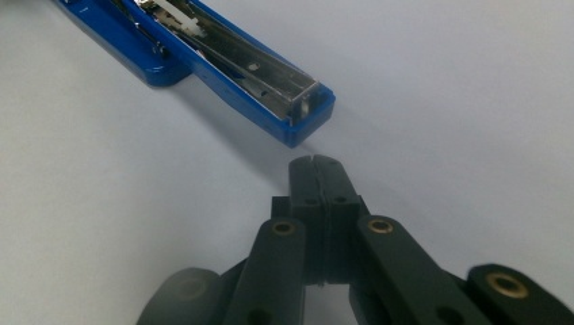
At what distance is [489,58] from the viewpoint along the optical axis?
0.168 metres

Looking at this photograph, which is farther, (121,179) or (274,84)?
(121,179)

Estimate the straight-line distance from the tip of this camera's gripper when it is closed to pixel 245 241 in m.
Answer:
0.035

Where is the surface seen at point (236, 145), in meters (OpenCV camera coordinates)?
(-0.023, -0.008, 0.136)

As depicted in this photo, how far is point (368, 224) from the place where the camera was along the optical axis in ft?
0.232

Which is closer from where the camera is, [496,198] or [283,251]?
[283,251]

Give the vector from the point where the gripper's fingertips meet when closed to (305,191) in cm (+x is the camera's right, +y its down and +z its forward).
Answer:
(-0.4, 0.2, -3.0)

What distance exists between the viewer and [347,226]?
0.254ft

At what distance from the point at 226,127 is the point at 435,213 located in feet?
0.326

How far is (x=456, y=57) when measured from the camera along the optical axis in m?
0.168

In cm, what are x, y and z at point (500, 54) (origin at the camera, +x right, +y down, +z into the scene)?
(12.4, -6.2, 17.0)

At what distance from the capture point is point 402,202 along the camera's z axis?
123 mm

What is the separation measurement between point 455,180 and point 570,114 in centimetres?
7.9

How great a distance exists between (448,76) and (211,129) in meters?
0.130

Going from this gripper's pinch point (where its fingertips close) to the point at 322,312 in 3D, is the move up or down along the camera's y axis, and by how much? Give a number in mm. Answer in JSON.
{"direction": "down", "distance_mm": 44}

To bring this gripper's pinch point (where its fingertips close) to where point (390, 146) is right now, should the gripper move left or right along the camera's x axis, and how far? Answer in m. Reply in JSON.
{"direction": "right", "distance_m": 0.040}

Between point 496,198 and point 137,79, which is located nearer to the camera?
point 496,198

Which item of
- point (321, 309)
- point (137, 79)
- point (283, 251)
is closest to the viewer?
point (283, 251)

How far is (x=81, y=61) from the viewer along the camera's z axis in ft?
0.529

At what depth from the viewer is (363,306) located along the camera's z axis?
2.63 inches

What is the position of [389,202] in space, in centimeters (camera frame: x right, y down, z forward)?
(4.3, 1.7, 12.3)

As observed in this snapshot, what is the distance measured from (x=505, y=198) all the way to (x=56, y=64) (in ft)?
0.765

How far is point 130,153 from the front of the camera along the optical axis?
133 mm

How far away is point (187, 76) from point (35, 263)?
0.104 m

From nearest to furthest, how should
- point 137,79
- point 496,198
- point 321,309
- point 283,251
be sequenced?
point 283,251, point 321,309, point 496,198, point 137,79

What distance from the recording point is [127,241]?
0.372 feet

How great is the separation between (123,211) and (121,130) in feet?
0.138
